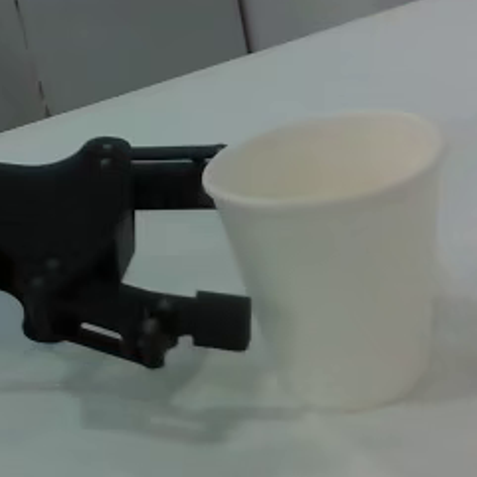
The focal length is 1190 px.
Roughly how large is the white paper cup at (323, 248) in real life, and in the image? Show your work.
Real size ~ 9.8 cm
Edges: (323, 119), (323, 406)
Apparent size = 406 - 119 = 287 px
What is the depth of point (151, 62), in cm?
208.6
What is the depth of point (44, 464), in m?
0.413
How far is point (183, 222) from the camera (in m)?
0.559
